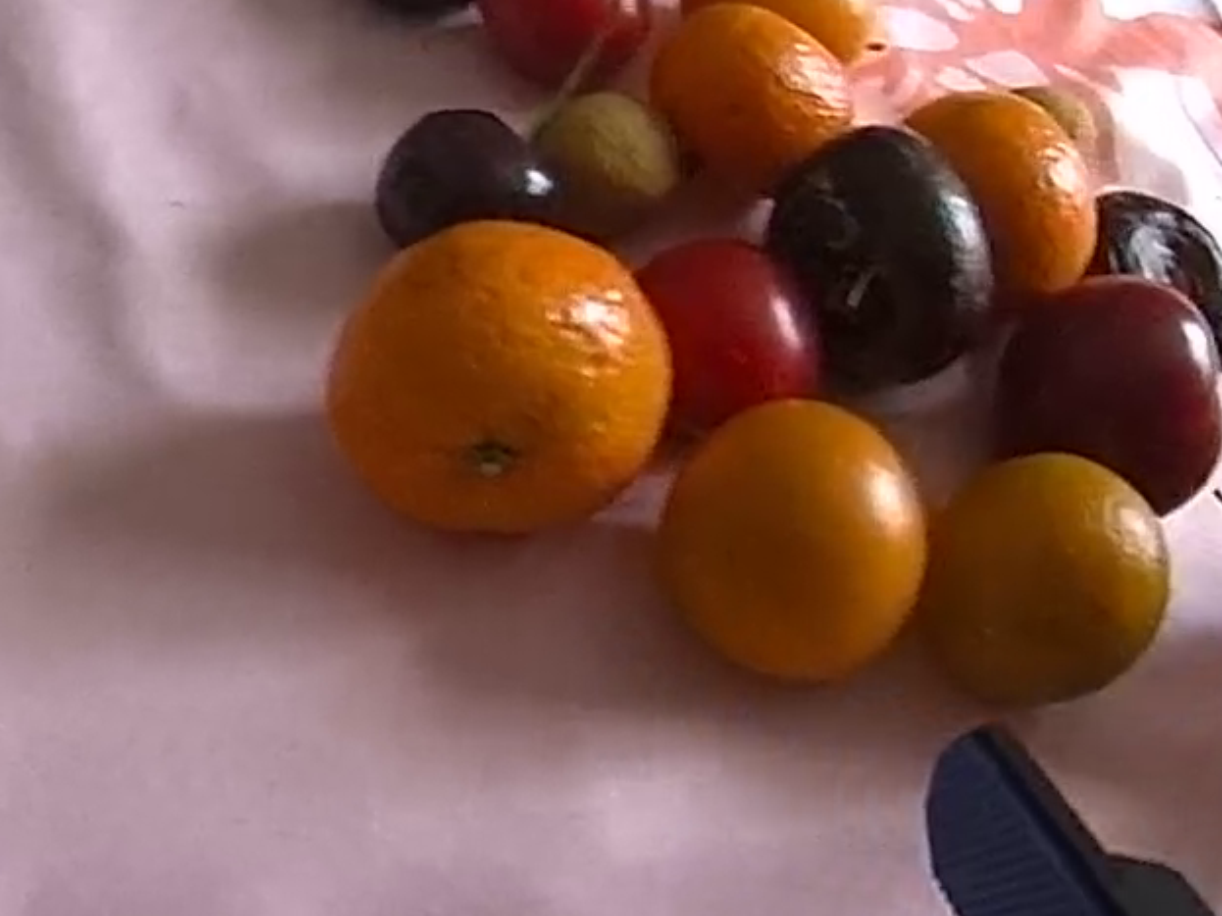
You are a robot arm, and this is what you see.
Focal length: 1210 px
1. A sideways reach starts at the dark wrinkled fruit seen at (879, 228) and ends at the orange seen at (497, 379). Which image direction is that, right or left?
left
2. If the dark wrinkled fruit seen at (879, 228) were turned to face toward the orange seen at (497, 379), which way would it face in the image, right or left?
left
